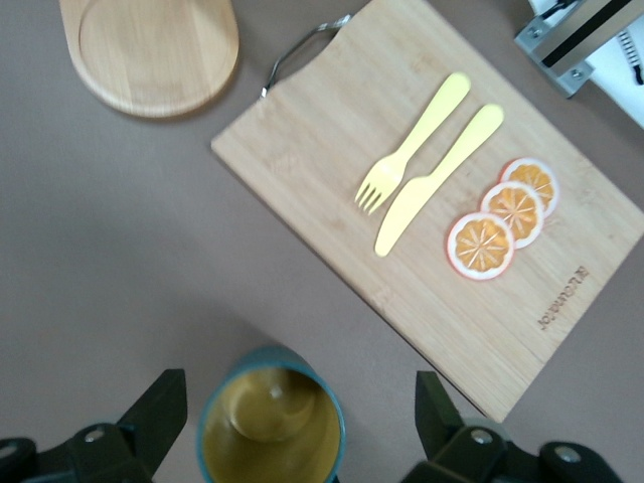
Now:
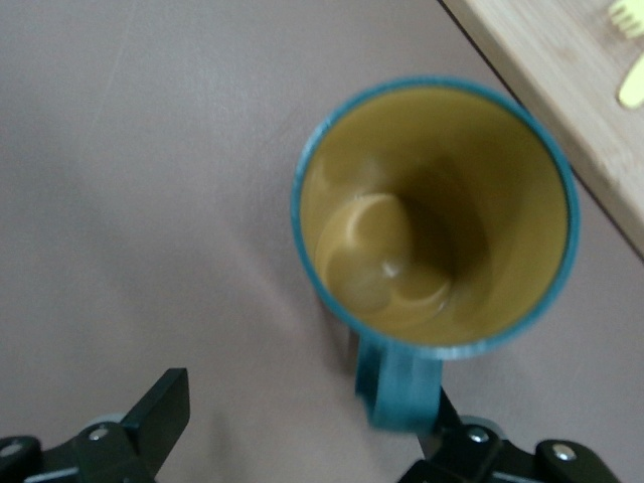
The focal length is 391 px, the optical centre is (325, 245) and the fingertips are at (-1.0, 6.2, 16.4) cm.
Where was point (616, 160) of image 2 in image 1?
[380, 294]
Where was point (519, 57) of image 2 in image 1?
[308, 235]
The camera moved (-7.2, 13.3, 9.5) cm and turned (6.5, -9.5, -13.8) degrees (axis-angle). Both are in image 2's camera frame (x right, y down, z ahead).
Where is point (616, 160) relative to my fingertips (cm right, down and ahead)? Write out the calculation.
Same point in image 1: (380, 294)
Lens distortion: small
Corrected for the turn = (380, 294) rotated by (-6.5, 9.5, 13.8) degrees = (430, 363)
Shift in y = 363 - 160 = 203 px
Pixels from centre = 363 - 245 = 118 px
Depth = (focal length * move down - pixels from centre * move ahead) / shift = (391 * 13.3 - 118 * 9.5) / 203 = (5200.3 - 1121) / 203 = 4079.3 / 203 = 20.1 cm
Right of the camera = (x - centre x) * depth / focal length = (616 - 325) * 20.1 / 391 = 15.0 cm
Down from the camera = (y - centre y) * depth / focal length = (160 - 245) * 20.1 / 391 = -4.4 cm
Offset = (right, down, depth) - fingertips = (15.0, -4.4, 20.1) - (-1.0, 6.2, 16.4) = (16.0, -10.6, 3.7) cm
Between the fingers? no
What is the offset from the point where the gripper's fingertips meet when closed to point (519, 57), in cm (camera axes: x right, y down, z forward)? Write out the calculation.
Same point in image 1: (308, 235)
Lens distortion: small
Corrected for the turn = (308, 235) rotated by (-6.5, 9.5, 13.8) degrees = (370, 283)
Shift in y = 283 - 57 = 226 px
Pixels from centre = 283 - 245 = 38 px
Depth = (focal length * move down - pixels from centre * move ahead) / shift = (391 * 13.3 - 38 * 9.5) / 226 = (5200.3 - 361) / 226 = 4839.3 / 226 = 21.4 cm
Right of the camera ~ 10.8 cm
Down from the camera ~ -10.4 cm
Offset = (right, down, depth) - fingertips = (10.8, -10.4, 21.4) - (-1.0, 6.2, 16.4) = (11.8, -16.6, 5.0) cm
Between the fingers? no
